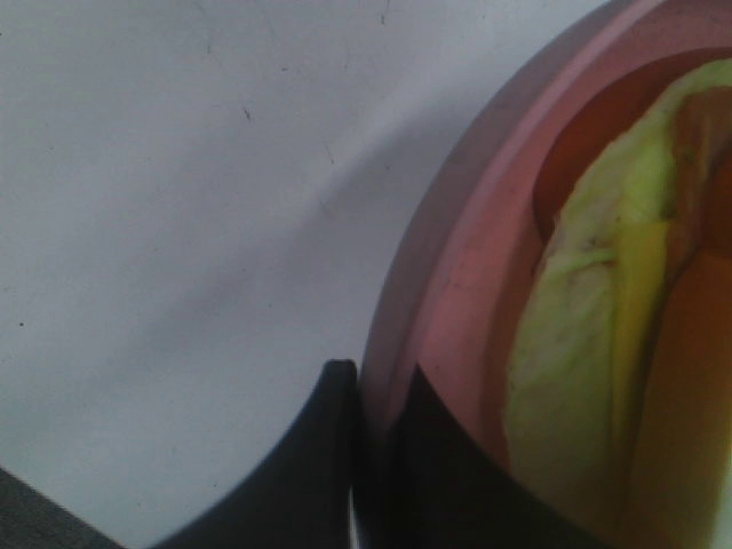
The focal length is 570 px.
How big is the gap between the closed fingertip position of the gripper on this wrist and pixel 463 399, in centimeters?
2.4

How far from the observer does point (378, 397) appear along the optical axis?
9.7 centimetres

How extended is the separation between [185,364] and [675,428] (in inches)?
7.80

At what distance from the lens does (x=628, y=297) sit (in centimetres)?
12.0

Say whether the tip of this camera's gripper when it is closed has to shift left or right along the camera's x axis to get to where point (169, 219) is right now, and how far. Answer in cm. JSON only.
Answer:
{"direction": "left", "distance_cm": 8.2}

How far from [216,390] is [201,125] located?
118 millimetres

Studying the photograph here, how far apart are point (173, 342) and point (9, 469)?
7.6 cm

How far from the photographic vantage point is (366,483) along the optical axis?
0.310 ft

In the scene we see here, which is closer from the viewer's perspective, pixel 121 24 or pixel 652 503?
pixel 652 503

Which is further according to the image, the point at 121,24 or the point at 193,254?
the point at 193,254

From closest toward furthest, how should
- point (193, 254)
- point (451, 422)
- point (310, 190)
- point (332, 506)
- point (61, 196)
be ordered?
point (332, 506), point (451, 422), point (61, 196), point (193, 254), point (310, 190)

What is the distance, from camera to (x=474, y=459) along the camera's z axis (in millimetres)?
80

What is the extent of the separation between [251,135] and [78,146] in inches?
2.67

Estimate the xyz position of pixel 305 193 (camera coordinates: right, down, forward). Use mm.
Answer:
(-28, -28, 268)

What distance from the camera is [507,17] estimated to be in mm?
309

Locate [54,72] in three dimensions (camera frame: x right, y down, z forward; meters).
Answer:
(-0.114, -0.066, 0.212)

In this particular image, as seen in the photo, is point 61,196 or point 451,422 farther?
point 61,196

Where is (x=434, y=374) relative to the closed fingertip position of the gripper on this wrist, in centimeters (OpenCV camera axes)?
(1.5, -0.4, 0.7)

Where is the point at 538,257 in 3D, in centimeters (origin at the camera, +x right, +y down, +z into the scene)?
(3.7, 0.1, 12.4)

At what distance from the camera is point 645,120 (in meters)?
0.118

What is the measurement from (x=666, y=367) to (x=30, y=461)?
0.762ft

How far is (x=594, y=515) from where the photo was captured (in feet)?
0.424

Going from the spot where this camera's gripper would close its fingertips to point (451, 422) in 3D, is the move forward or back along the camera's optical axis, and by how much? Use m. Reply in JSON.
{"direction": "back", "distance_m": 0.031}

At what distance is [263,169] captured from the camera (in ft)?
0.840

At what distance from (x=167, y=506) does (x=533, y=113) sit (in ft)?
0.808

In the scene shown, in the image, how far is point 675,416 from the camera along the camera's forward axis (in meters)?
0.115

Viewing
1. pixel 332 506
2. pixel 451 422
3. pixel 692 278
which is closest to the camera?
pixel 332 506
